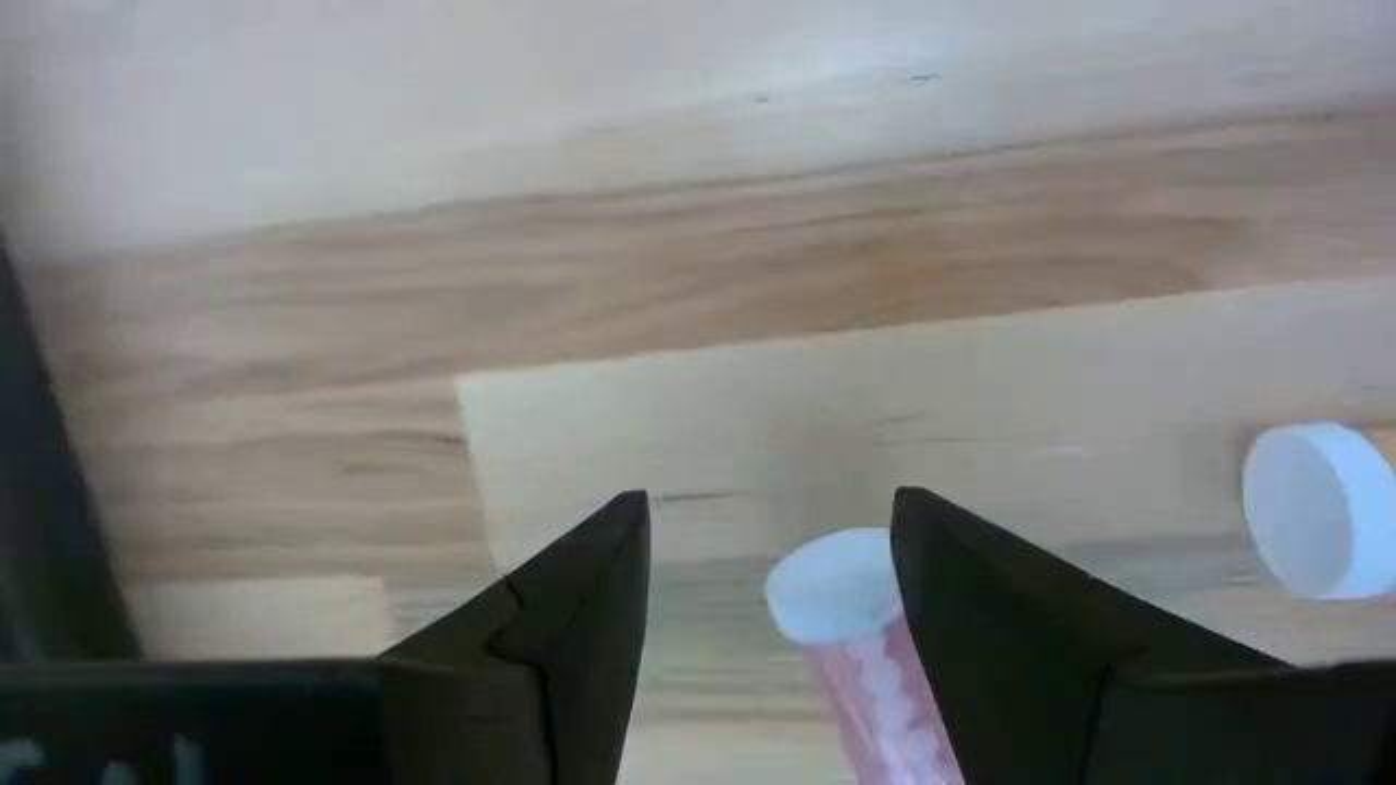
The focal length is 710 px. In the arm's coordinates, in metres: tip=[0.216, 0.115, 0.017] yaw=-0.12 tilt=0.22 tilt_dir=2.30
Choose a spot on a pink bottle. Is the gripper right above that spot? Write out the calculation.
Pink bottle: pixel (832, 585)
Going straight down, the gripper lands at: (782, 467)
Offset right in the picture ≈ 0.011 m
Offset up in the picture ≈ -0.024 m
Picture right, in the arm's axes = (cos(yaw), sin(yaw)) = (cos(-0.12), sin(-0.12)) = (0.993, -0.120)
Picture up, in the arm's axes = (-sin(yaw), cos(yaw)) = (0.120, 0.993)
Move = offset right × picture right + offset up × picture up = 0.011 × (0.993, -0.120) + (-0.024) × (0.120, 0.993) = (0.008, -0.025) m
Goal = tip + move = (0.216, 0.115) + (0.008, -0.025) = (0.224, 0.090) m
Distance to move = √(0.008² + (-0.025)²) = 0.026 m
Lined up (within 0.02 m)? 0.026 ≥ 0.02, so no
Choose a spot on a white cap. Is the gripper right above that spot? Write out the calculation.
White cap: pixel (1320, 480)
Going straight down, the gripper lands at: (782, 467)
Offset right in the picture ≈ 0.081 m
Offset up in the picture ≈ 0.008 m
Picture right, in the arm's axes = (cos(yaw), sin(yaw)) = (cos(-0.12), sin(-0.12)) = (0.993, -0.120)
Picture up, in the arm's axes = (-sin(yaw), cos(yaw)) = (0.120, 0.993)
Move = offset right × picture right + offset up × picture up = 0.081 × (0.993, -0.120) + 0.008 × (0.120, 0.993) = (0.081, -0.002) m
Goal = tip + move = (0.216, 0.115) + (0.081, -0.002) = (0.297, 0.113) m
Distance to move = √(0.081² + (-0.002)²) = 0.081 m
Lined up (within 0.02 m)? 0.081 ≥ 0.02, so no
